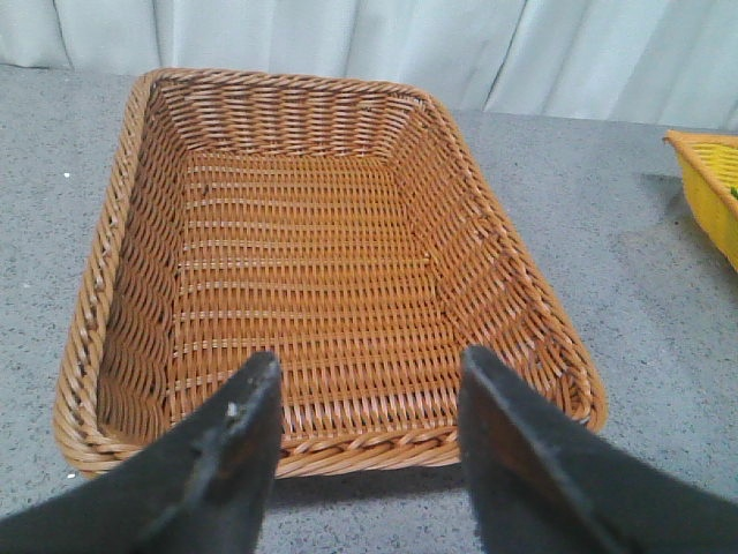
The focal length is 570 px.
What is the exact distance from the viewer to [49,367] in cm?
30.1

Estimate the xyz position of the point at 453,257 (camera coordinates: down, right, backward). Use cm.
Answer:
(0.3, 5.6, -38.1)

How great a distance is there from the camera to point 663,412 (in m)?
0.361

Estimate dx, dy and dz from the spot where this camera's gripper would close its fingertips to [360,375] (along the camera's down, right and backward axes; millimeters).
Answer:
(35, -5, -201)

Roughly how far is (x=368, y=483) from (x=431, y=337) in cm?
9.7

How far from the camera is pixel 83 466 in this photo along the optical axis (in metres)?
0.202

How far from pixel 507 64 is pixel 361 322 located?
386mm

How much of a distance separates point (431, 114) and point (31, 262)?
12.00 inches

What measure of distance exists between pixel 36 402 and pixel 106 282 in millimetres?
77

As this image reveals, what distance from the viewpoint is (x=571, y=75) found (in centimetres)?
65.6

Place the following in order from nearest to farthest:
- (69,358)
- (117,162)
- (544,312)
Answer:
(69,358) → (544,312) → (117,162)

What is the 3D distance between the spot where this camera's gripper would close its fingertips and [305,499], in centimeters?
18.2

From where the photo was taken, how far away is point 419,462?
23.1 cm

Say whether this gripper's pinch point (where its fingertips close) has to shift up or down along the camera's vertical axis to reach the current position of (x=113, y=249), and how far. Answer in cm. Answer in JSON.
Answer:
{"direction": "up", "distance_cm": 3.5}

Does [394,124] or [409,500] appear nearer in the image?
[409,500]

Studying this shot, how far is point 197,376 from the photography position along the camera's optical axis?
29.9 centimetres

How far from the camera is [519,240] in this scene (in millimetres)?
353

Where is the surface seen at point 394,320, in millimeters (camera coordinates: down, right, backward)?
(42, 16, -355)

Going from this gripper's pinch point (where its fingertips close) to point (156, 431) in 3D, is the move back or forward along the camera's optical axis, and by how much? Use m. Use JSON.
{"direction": "forward", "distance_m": 0.148}

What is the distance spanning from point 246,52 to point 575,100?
38.3cm

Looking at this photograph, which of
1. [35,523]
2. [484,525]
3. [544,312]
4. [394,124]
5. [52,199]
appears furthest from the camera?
[394,124]

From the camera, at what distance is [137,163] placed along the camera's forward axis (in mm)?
345

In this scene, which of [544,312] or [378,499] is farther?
[544,312]

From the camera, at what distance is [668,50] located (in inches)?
25.19

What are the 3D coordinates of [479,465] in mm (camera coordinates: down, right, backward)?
(37, 19, -101)

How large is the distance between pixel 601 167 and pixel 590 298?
217 mm

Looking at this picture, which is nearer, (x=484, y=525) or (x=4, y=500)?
(x=484, y=525)
